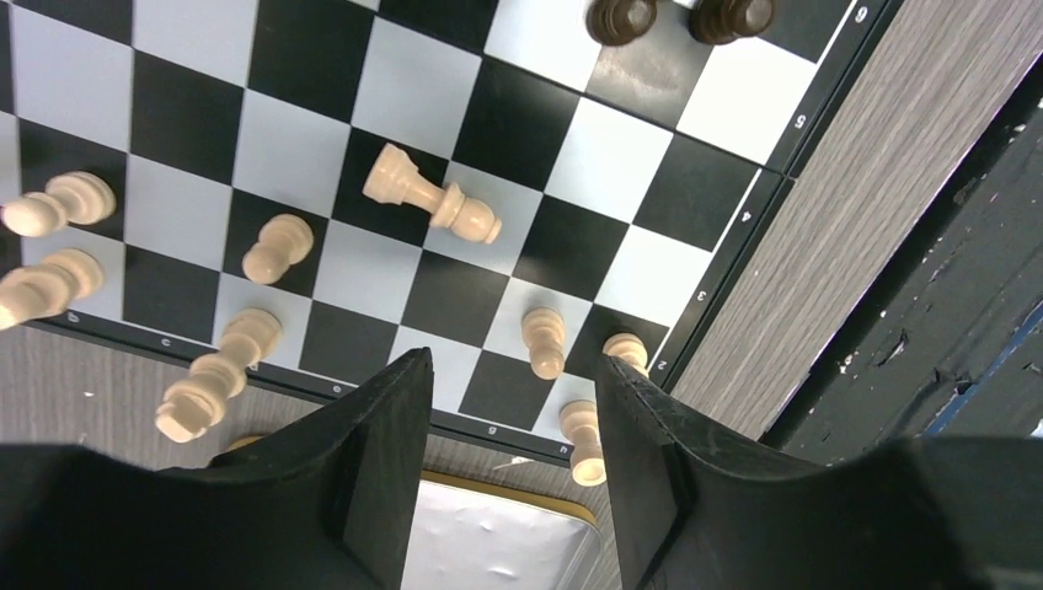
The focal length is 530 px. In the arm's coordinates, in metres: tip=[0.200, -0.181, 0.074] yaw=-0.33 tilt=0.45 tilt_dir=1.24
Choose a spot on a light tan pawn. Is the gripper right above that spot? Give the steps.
Light tan pawn: pixel (396, 184)
Going straight down, the gripper lands at: (511, 296)
Error right in the image ≈ -0.033 m
Error up in the image ≈ 0.044 m
Image right, in the arm's axes = (cos(yaw), sin(yaw)) = (cos(-0.33), sin(-0.33)) = (0.946, -0.324)
Image up, in the arm's axes = (-sin(yaw), cos(yaw)) = (0.324, 0.946)
Move = error right × image right + error up × image up = -0.033 × (0.946, -0.324) + 0.044 × (0.324, 0.946) = (-0.017, 0.052) m
Goal = tip + move = (0.200, -0.181) + (-0.017, 0.052) = (0.183, -0.129) m
Distance to move = √((-0.017)² + 0.052²) = 0.055 m
Lined up (within 0.02 m)? 0.055 ≥ 0.02, so no
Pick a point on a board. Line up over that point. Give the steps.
Board: pixel (229, 103)
Going straight down, the gripper lands at: (511, 296)
Error right in the image ≈ -0.084 m
Error up in the image ≈ 0.065 m
Image right, in the arm's axes = (cos(yaw), sin(yaw)) = (cos(-0.33), sin(-0.33)) = (0.946, -0.324)
Image up, in the arm's axes = (-sin(yaw), cos(yaw)) = (0.324, 0.946)
Move = error right × image right + error up × image up = -0.084 × (0.946, -0.324) + 0.065 × (0.324, 0.946) = (-0.058, 0.089) m
Goal = tip + move = (0.200, -0.181) + (-0.058, 0.089) = (0.142, -0.092) m
Distance to move = √((-0.058)² + 0.089²) = 0.106 m
Already lined up (within 0.02 m)? 0.106 ≥ 0.02, so no
